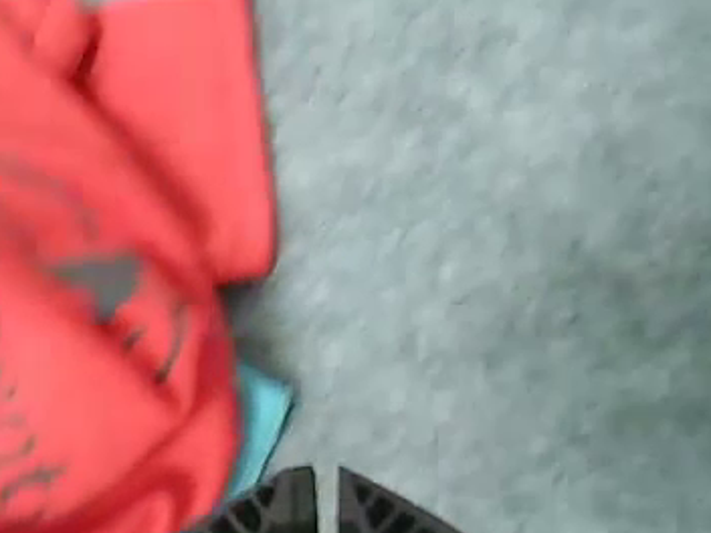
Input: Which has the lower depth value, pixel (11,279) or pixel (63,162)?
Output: pixel (11,279)
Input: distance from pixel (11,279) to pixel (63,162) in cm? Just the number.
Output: 4.6
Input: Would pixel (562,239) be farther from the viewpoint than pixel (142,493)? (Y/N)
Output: Y
